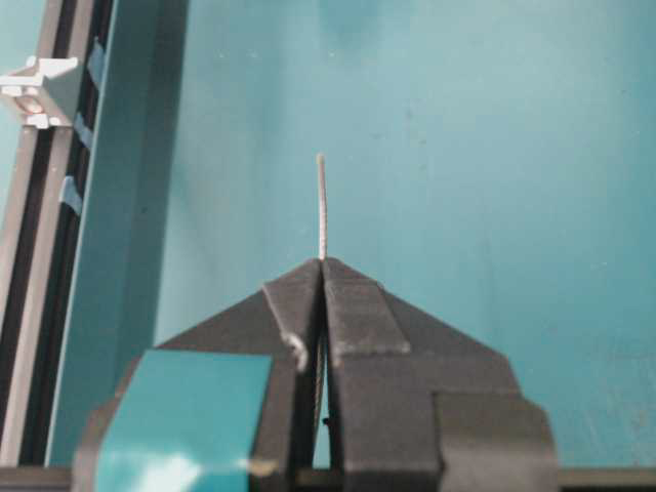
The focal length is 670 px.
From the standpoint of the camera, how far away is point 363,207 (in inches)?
10.85

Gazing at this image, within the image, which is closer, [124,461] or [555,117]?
[124,461]

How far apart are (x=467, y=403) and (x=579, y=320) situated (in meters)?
0.197

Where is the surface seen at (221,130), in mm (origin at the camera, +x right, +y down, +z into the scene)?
(-44, -54, 286)

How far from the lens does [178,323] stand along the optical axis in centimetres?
25.8

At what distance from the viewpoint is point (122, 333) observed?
0.842 feet

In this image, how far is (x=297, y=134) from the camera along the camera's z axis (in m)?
0.286

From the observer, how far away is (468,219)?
10.78 inches

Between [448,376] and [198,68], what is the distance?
0.798 feet

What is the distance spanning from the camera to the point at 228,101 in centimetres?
29.1

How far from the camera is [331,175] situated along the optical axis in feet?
0.919

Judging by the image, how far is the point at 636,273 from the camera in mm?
266

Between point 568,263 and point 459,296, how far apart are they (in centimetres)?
4.7

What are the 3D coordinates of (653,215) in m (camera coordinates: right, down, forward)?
(0.136, -0.016, 0.274)

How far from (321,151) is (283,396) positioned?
20.5cm

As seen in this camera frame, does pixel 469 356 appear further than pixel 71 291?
No

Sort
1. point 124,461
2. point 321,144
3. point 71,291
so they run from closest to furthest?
point 124,461 → point 71,291 → point 321,144
